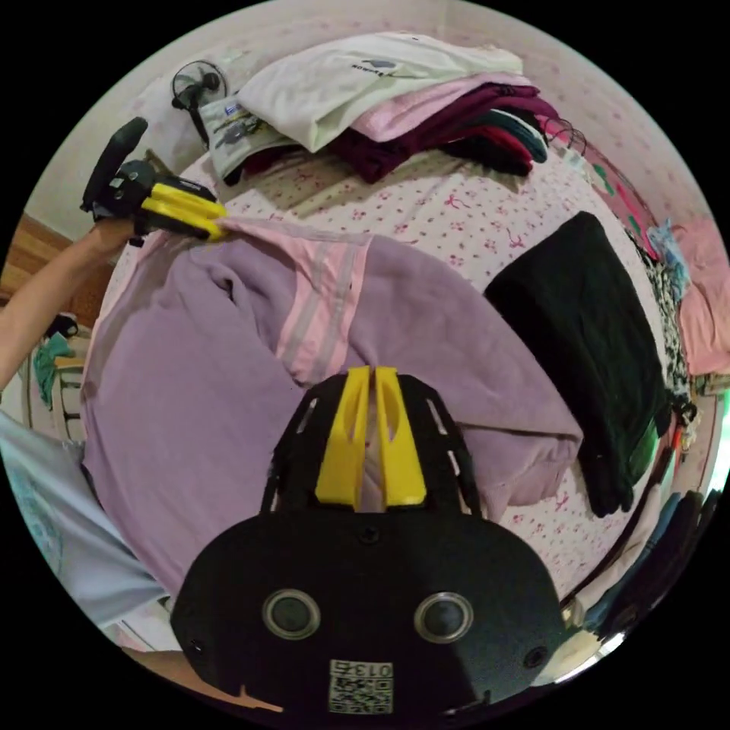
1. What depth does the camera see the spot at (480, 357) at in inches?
It's 5.5 in away.
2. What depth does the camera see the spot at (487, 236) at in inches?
It's 7.0 in away.
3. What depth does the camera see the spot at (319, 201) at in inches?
It's 7.5 in away.
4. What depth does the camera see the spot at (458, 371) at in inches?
It's 5.7 in away.
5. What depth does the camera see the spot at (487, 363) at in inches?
It's 5.5 in away.
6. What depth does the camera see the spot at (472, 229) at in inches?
It's 7.1 in away.
